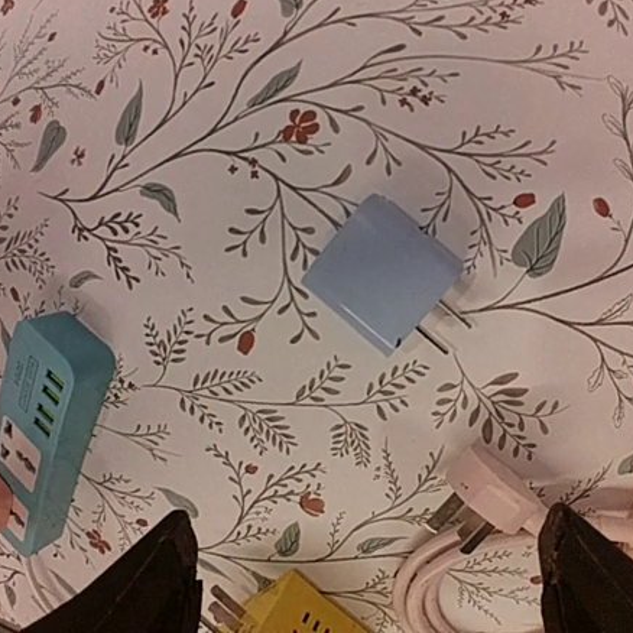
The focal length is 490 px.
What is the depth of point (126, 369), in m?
0.23
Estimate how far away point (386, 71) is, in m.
0.19
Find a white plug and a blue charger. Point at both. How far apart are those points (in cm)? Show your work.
White plug: pixel (490, 487), depth ≈ 15.7 cm
Blue charger: pixel (382, 291), depth ≈ 16.6 cm
Gap in the image plane ≈ 7.7 cm
Depth gap = 16.6 - 15.7 = 0.9 cm
Total distance = √(gap in the image plane² + depth gap²) = √(7.7² + 0.9²) = 7.8 cm
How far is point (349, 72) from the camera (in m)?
0.19
